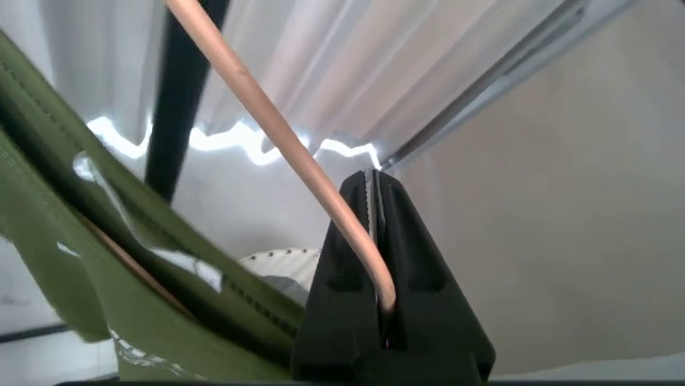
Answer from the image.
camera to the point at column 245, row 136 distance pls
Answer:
~55.9 inches
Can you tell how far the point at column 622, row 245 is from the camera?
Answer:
~33.8 inches
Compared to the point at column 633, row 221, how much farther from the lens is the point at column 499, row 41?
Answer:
~10.8 inches
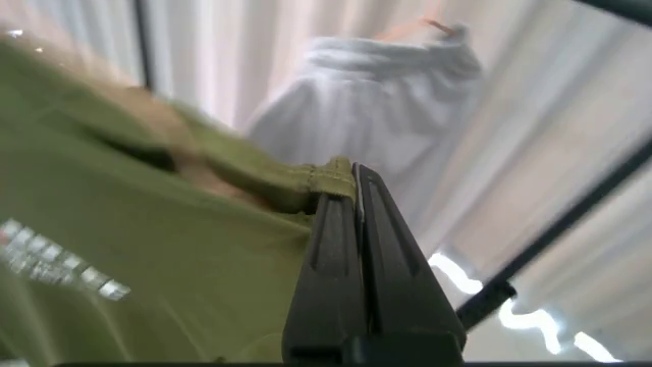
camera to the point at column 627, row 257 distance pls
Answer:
~41.6 inches
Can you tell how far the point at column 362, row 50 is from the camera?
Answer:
~14.1 inches
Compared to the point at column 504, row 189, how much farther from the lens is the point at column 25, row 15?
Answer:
~21.6 inches
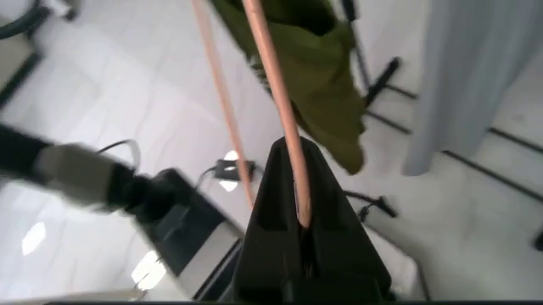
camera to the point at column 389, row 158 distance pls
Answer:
~42.7 inches
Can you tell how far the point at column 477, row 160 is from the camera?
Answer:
~37.1 inches
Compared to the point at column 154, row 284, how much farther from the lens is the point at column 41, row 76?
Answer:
~55.6 inches
